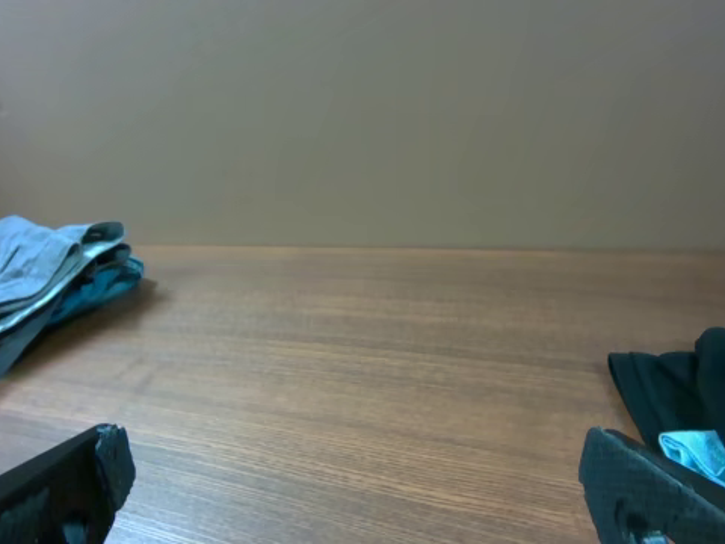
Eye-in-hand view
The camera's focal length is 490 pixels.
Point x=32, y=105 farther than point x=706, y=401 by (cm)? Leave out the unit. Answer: 43.8
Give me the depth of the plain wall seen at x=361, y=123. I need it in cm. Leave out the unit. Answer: 59.7
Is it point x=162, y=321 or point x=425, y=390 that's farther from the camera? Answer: point x=162, y=321
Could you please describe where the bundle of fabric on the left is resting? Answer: It is lying on the table, near the wall.
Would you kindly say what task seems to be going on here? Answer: The gripper seems to be handling or sorting pieces of cloth, though it isn't clear exactly how.
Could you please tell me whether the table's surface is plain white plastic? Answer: No, it's brown wood grain.
